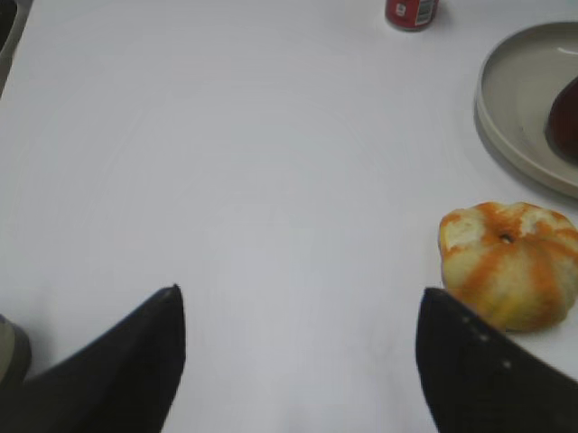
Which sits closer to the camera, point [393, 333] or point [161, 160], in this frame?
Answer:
point [393, 333]
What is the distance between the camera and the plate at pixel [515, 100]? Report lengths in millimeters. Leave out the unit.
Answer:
439
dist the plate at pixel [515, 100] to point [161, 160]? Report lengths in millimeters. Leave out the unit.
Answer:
353
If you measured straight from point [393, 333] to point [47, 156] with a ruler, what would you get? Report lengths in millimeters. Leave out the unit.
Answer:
371
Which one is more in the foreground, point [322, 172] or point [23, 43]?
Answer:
point [322, 172]
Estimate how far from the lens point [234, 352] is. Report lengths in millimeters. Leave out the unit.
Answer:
336
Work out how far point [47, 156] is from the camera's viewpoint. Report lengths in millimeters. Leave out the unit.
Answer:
451
